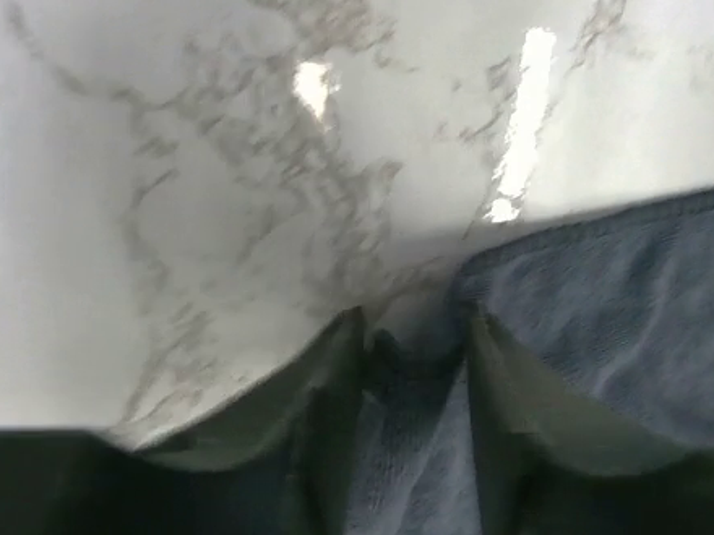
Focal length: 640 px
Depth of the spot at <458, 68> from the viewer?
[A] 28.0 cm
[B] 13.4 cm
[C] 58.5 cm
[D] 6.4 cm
[B]
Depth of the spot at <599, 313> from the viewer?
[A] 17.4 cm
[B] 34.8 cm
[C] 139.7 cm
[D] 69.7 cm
[A]
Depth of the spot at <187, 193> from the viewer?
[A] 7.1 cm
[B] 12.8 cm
[B]
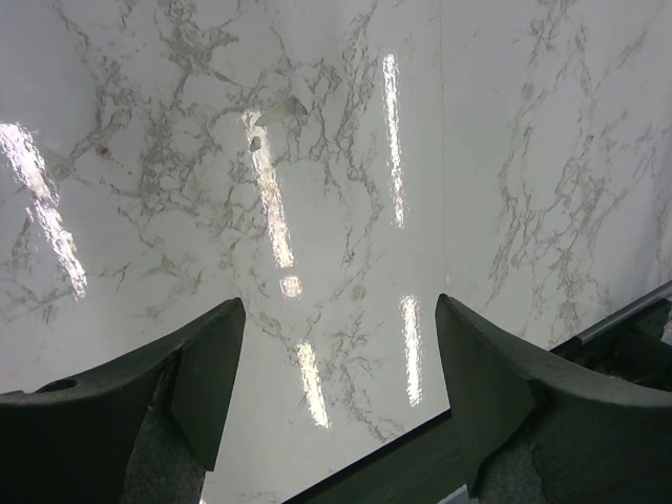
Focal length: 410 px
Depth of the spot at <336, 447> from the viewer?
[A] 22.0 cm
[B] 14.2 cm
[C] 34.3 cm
[C]
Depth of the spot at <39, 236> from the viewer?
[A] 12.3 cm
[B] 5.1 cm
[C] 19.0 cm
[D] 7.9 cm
[C]
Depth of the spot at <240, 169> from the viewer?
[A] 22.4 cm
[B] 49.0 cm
[A]
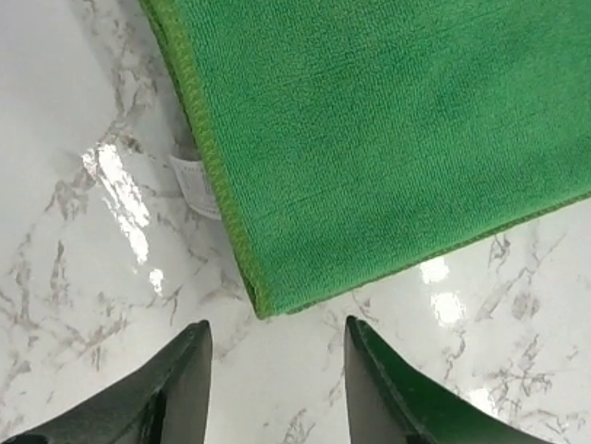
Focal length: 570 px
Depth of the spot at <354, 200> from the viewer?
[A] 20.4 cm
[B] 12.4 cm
[A]
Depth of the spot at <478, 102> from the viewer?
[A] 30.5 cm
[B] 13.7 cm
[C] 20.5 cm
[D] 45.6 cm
[C]
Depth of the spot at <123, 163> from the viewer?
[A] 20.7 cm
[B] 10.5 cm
[A]
